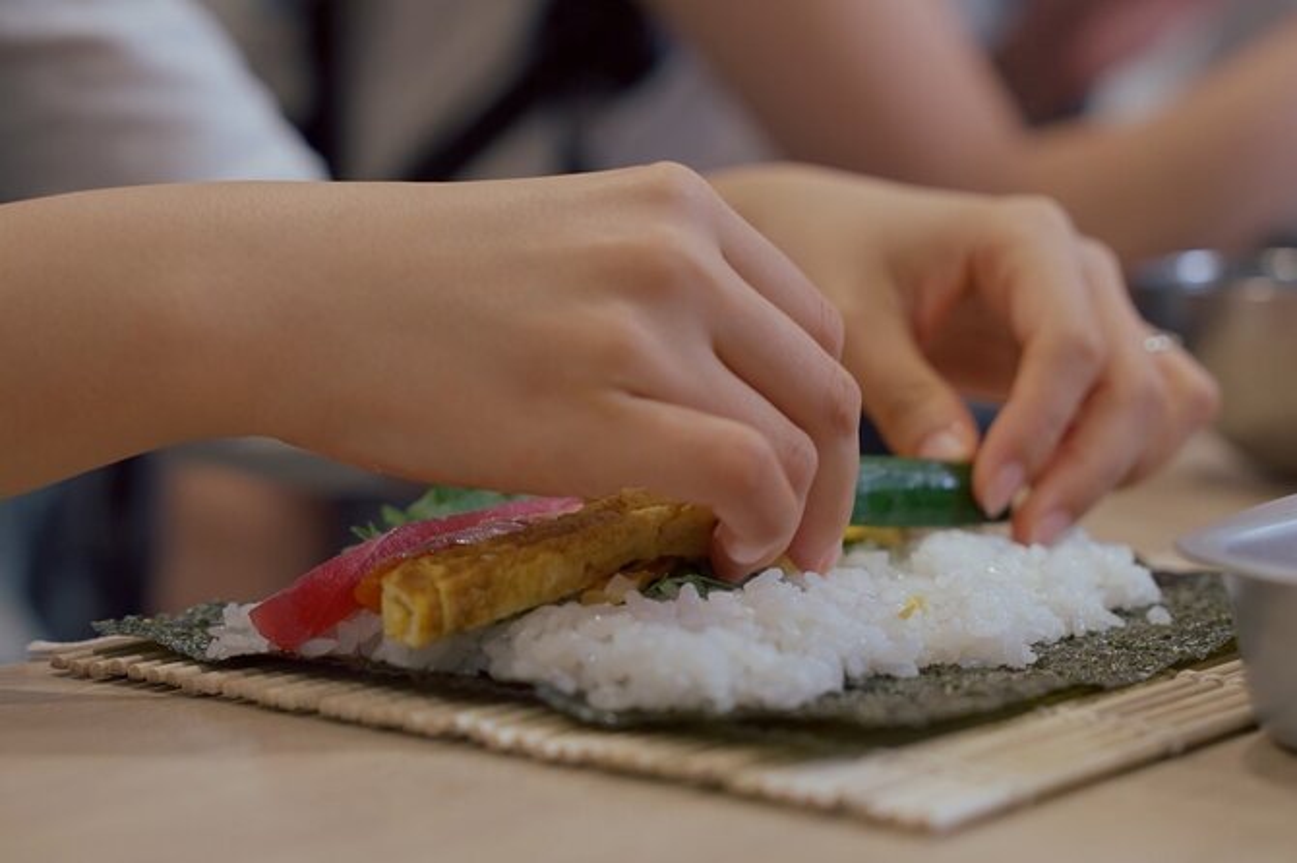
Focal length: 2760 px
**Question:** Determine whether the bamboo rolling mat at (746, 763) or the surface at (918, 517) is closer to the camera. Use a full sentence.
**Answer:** Of the bamboo rolling mat at (746, 763) and the surface at (918, 517), the one in front from the camera's view is the bamboo rolling mat at (746, 763).

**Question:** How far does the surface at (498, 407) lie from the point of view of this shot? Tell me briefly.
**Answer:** The surface at (498, 407) is at a depth of 24.4 inches.

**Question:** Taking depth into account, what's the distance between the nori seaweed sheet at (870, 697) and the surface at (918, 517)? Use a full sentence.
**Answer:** Taking depth into account, the nori seaweed sheet at (870, 697) and the surface at (918, 517) are 7.4 inches apart.

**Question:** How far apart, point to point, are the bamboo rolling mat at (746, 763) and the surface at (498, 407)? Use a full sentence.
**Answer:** Measured in 3D, the distance from the bamboo rolling mat at (746, 763) to the surface at (498, 407) is 4.0 inches.

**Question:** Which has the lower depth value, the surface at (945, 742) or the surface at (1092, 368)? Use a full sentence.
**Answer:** Checking the surface at (945, 742) against the surface at (1092, 368), the one with less depth is the surface at (945, 742).

